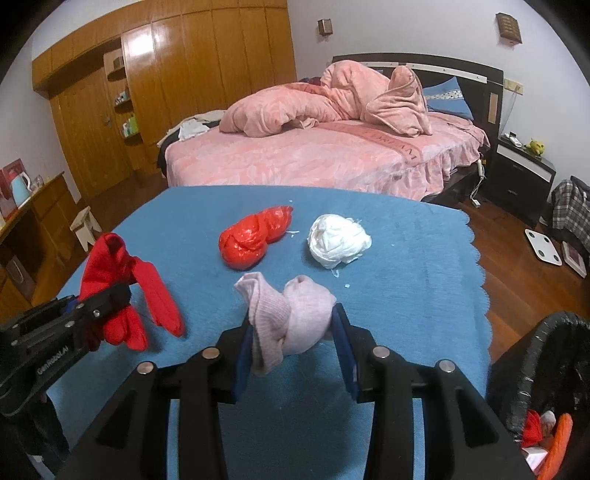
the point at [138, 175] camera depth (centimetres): 243
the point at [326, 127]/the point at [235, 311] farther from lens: point at [326, 127]
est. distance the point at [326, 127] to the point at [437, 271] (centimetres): 87
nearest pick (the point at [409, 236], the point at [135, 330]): point at [135, 330]
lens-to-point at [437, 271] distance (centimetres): 19
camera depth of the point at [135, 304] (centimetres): 20
